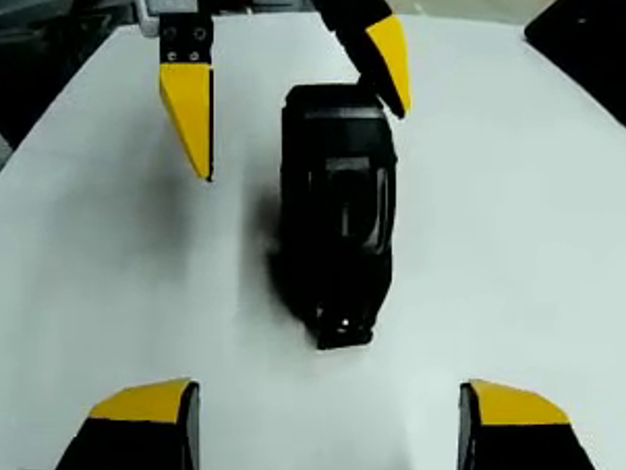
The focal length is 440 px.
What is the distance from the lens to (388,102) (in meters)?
0.19

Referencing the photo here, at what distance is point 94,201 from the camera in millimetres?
257

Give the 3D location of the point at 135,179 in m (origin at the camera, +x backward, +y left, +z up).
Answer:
(-0.274, 0.118, 0.034)

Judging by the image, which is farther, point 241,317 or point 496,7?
point 496,7

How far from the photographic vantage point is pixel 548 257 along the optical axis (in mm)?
227

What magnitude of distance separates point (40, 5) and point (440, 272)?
4.059 ft

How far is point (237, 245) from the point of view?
0.24 m

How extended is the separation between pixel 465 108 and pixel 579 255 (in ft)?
0.55

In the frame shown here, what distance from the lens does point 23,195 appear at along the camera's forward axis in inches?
10.15

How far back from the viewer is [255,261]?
0.23m

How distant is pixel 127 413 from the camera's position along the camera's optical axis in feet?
0.29

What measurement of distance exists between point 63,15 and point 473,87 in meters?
1.09

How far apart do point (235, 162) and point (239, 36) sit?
240mm

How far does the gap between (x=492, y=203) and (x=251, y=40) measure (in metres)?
0.32

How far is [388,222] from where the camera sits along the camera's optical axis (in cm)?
17.8

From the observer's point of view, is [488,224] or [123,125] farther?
[123,125]

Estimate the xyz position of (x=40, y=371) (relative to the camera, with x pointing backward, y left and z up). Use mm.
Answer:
(-173, 128, -70)

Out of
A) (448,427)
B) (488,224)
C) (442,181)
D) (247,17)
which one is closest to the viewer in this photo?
(448,427)

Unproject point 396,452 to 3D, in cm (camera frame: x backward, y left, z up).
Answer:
(-15.9, -3.2, -8.8)

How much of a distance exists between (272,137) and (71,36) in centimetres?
109.7

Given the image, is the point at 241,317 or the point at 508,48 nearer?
the point at 241,317

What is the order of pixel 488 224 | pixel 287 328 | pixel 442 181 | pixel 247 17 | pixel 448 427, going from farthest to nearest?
pixel 247 17 → pixel 442 181 → pixel 488 224 → pixel 287 328 → pixel 448 427

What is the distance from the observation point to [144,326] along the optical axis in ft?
0.65
